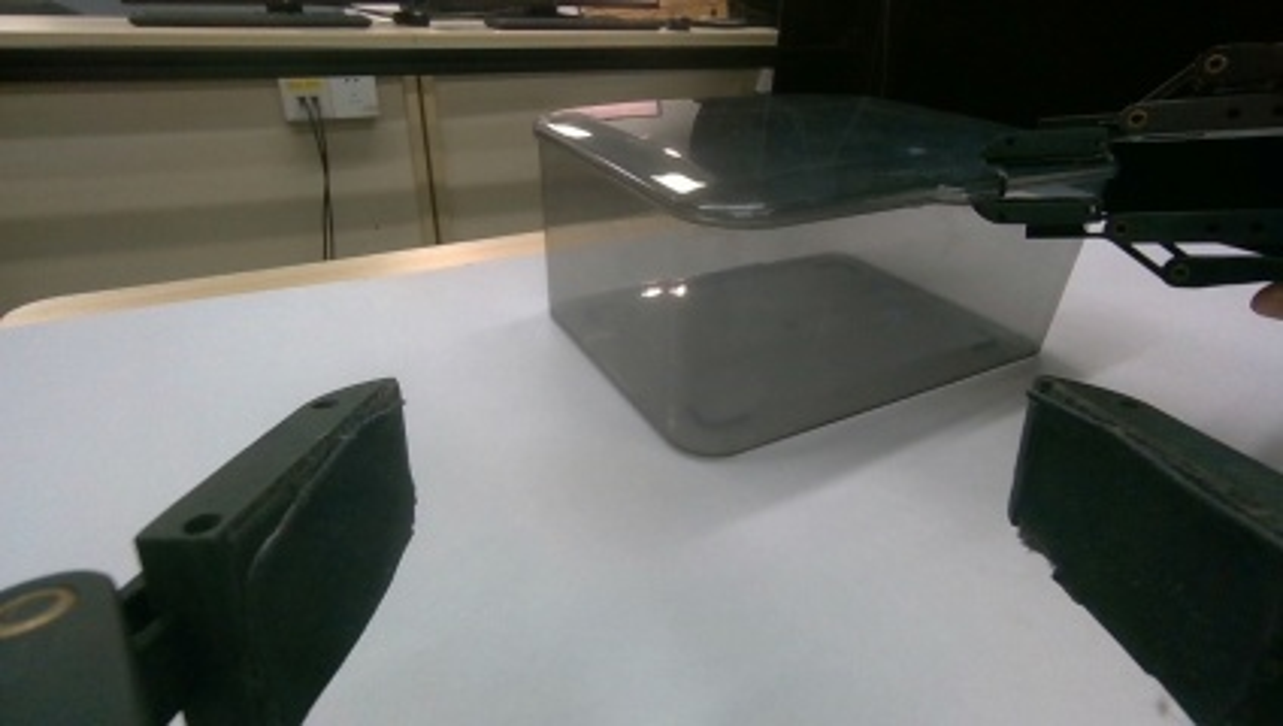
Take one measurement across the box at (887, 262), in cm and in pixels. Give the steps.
Actual size ≈ 25.6 cm
Edges: (548, 288), (1076, 248)
Apparent size = √((1076 - 548)² + (288 - 248)²) = 530 px
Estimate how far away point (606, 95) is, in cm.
158.2
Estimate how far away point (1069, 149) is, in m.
0.227
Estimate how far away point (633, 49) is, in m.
1.175
